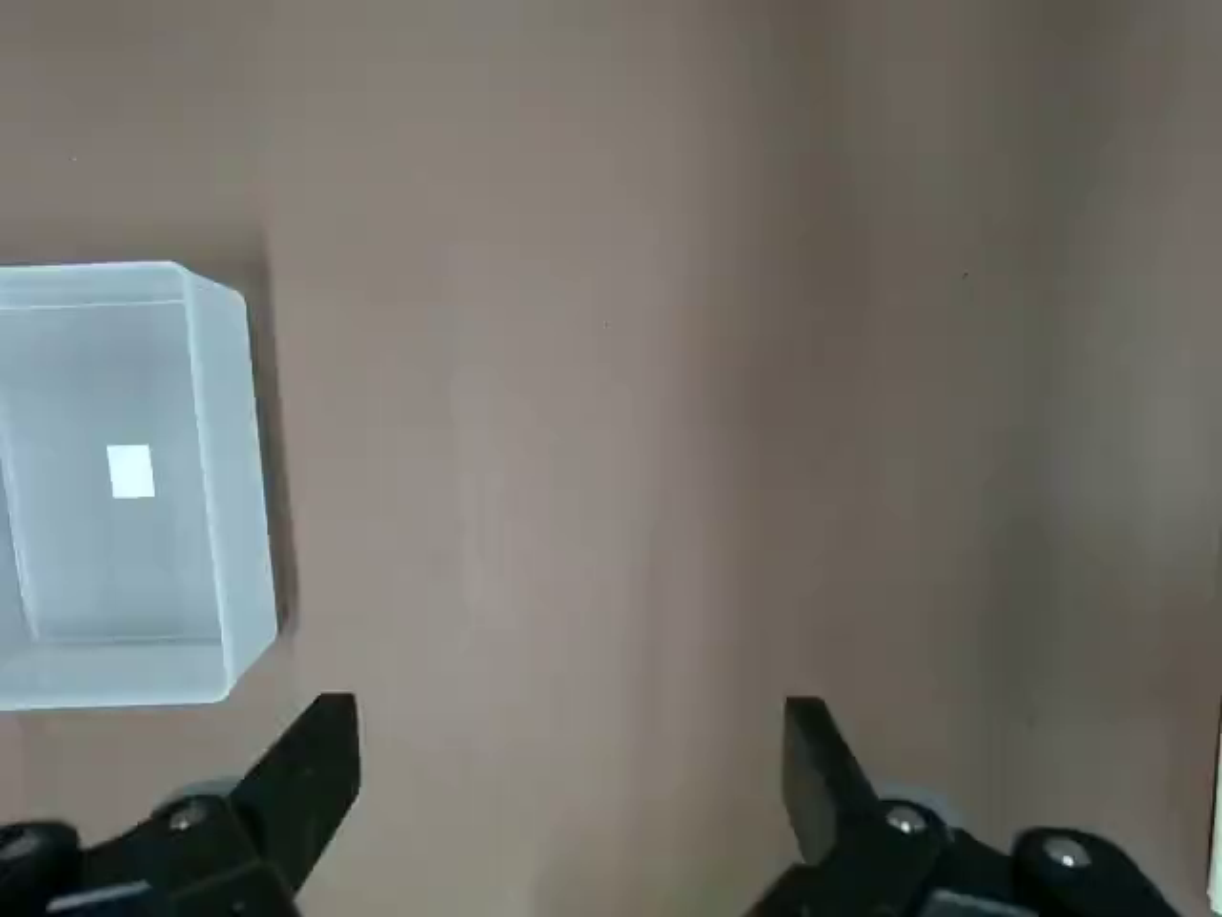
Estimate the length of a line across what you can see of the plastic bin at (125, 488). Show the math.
True size ≈ 32.7 cm
Opposite edges: (138, 262), (138, 703)
Apparent size = 703 - 262 = 441 px
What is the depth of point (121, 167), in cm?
59.6
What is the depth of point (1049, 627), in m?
0.64
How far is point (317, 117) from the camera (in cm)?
59.1
